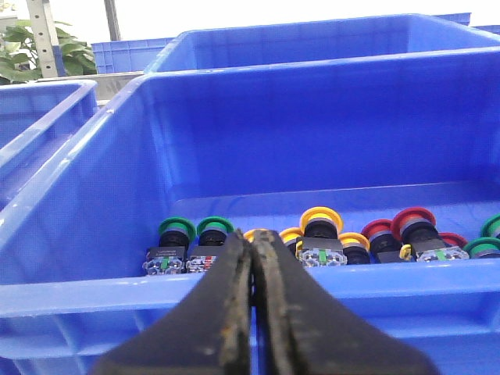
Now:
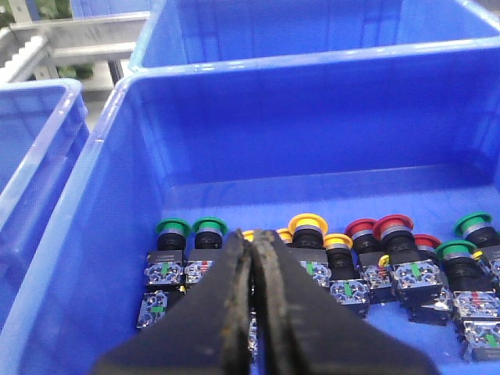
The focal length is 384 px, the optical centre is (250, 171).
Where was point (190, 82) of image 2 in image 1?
[202, 82]
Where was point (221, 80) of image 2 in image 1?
[233, 81]
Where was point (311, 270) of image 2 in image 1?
[324, 258]
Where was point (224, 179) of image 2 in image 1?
[233, 192]
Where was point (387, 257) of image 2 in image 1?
[408, 246]
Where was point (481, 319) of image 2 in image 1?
out of view
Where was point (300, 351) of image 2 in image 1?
on the gripper
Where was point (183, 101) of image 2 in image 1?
[194, 102]
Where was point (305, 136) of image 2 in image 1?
[316, 144]
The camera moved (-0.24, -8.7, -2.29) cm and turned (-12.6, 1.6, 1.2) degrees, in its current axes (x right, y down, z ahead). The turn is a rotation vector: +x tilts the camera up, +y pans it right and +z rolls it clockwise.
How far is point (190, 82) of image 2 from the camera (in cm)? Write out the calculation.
In image 1: (202, 82)
Lens distortion: small
Corrected for the turn = (202, 82) rotated by (12.6, -1.6, -1.2) degrees = (184, -13)
Parallax in y = -13 - 82 = -95 px
Pixels from centre = -13 - 171 = -184 px
Depth = (focal length * move down - pixels from centre * move ahead) / parallax = (384 * (-8.7) - (-184) * (-2.29)) / (-95) = (-3340.8 - 421.36) / (-95) = -3762.16 / (-95) = 39.6 cm
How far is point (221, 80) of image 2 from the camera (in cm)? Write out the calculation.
In image 1: (233, 81)
Lens distortion: small
Corrected for the turn = (233, 81) rotated by (12.6, -1.6, -1.2) degrees = (217, -14)
Parallax in y = -14 - 80 = -94 px
Pixels from centre = -14 - 171 = -185 px
Depth = (focal length * move down - pixels from centre * move ahead) / parallax = (384 * (-8.7) - (-185) * (-2.29)) / (-94) = (-3340.8 - 423.65) / (-94) = -3764.45 / (-94) = 40.0 cm
